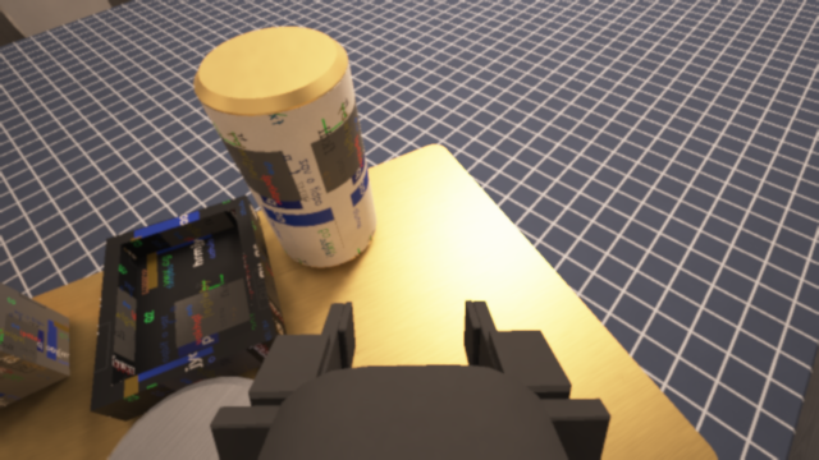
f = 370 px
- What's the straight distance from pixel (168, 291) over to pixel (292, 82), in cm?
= 16
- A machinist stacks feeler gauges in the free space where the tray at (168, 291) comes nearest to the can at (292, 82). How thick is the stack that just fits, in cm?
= 1
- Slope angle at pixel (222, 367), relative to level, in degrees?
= 89
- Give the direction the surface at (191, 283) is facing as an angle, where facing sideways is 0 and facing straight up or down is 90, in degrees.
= 90
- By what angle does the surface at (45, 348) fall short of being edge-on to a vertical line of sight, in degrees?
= 0
